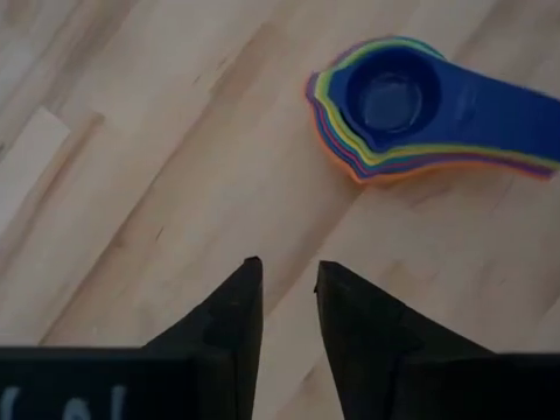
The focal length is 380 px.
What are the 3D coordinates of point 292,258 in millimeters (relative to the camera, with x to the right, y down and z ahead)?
(9, 35, 276)

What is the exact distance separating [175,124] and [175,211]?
0.071m

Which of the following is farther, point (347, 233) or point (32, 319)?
point (32, 319)

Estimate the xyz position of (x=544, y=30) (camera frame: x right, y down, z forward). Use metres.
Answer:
(0.178, -0.121, 0.263)

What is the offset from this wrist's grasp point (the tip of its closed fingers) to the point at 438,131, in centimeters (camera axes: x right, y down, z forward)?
(7.7, -6.1, 8.8)

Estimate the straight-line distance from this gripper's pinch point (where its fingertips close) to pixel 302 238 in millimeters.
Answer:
167

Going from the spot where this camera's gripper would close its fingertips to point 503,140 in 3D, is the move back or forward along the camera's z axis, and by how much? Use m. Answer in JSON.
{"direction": "forward", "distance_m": 0.086}

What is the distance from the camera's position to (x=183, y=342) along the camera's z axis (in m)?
0.060

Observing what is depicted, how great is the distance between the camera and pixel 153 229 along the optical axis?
0.296 metres

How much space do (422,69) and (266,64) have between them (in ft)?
0.419

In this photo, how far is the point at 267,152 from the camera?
286mm

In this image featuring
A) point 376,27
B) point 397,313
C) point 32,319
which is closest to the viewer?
point 397,313

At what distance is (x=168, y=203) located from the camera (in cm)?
29.5

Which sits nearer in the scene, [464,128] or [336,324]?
[336,324]

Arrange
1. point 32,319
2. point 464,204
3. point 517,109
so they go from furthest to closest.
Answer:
point 32,319 → point 464,204 → point 517,109

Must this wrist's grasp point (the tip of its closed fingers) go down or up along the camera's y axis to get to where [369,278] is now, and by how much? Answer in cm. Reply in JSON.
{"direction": "down", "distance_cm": 2.7}

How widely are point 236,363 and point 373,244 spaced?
8.73 inches

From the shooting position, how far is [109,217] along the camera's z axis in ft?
0.993

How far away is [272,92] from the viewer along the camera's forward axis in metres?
0.290

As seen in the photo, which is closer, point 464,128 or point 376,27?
point 464,128

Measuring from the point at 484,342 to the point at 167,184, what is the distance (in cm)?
25.2

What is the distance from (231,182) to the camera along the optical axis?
28.8cm

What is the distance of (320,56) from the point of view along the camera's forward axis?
0.940 feet

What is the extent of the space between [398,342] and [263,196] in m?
0.226

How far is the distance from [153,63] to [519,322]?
1.082ft

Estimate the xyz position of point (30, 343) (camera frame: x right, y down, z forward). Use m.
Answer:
(-0.210, 0.113, 0.304)

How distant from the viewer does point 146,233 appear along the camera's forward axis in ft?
0.971
